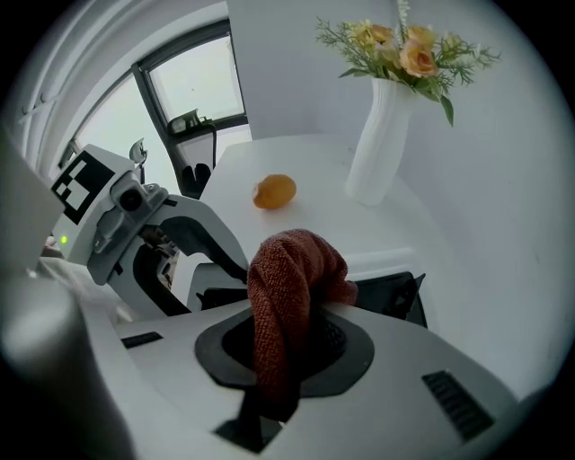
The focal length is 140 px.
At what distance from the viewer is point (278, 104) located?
0.719 m

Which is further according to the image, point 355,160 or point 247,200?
point 247,200

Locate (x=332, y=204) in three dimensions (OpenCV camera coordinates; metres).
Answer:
(0.102, -0.053, 0.283)

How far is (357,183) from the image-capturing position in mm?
257

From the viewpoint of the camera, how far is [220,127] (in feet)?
3.270

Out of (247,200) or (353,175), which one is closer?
(353,175)

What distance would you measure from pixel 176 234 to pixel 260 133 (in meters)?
1.065

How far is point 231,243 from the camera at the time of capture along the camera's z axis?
109 millimetres

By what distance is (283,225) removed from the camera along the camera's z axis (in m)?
0.259

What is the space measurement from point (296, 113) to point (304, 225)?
3.069 ft

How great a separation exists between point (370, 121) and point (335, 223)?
0.196 m

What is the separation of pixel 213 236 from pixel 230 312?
0.199 feet

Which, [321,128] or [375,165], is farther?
[321,128]

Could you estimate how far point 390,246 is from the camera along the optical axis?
0.712ft

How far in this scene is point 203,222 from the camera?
4.10 inches

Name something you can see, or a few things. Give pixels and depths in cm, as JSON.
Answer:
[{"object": "rusty cloth", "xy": [293, 287], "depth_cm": 6.8}]

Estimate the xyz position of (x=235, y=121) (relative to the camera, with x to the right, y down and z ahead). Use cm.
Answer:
(-44.1, -94.8, 97.4)

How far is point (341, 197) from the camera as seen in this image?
0.964 feet
